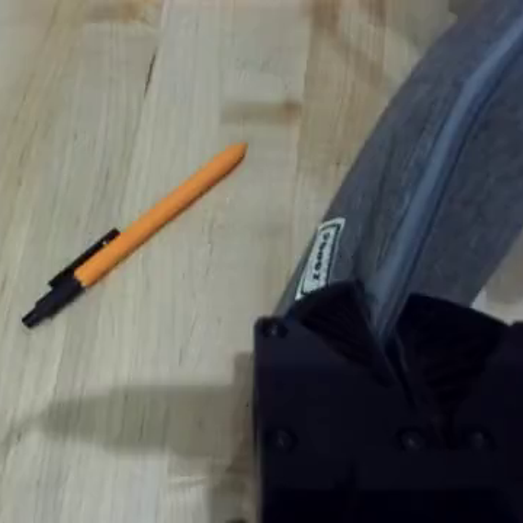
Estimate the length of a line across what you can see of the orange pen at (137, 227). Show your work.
Physical size ≈ 14.3 cm
Edges: (24, 321), (240, 144)
Apparent size = √((240 − 24)² + (321 − 144)²) = 279 px
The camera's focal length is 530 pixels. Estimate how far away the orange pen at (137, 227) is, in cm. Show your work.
Distance = focal length × physical size ÷ apparent size = 530 × 14.3 ÷ 279 = 27.2 cm
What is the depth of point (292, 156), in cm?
29.5
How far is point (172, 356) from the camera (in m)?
0.260
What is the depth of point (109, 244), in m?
0.269
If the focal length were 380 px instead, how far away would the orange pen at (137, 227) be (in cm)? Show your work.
Distance = focal length × physical size ÷ apparent size = 380 × 14.3 ÷ 279 = 19.5 cm
